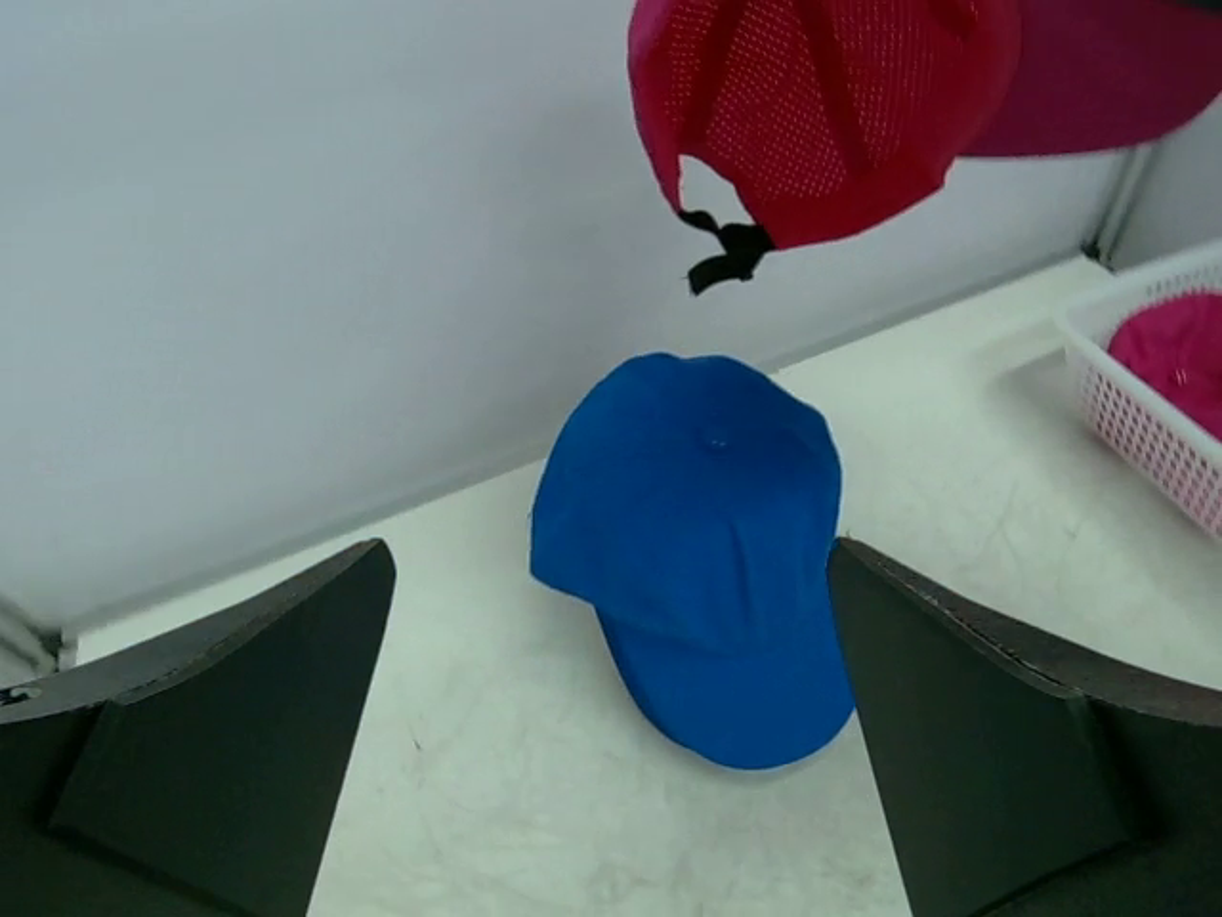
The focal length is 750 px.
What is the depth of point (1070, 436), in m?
0.676
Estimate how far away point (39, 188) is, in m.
0.449
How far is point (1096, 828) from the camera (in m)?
0.067
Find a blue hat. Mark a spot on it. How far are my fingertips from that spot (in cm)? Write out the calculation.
Where the fingertips would meet: pixel (606, 556), depth ≈ 14.9 cm
Blue hat: pixel (690, 495), depth ≈ 40.2 cm
Ahead = object depth − fingertip depth = 40.2 − 14.9 = 25.3 cm
Right of the fingertips ≈ 4.2 cm
Down from the fingertips ≈ -0.4 cm
Distance = √(ahead² + right² + down²) = √(25.3² + 4.2² + (-0.4)²) = 25.6 cm
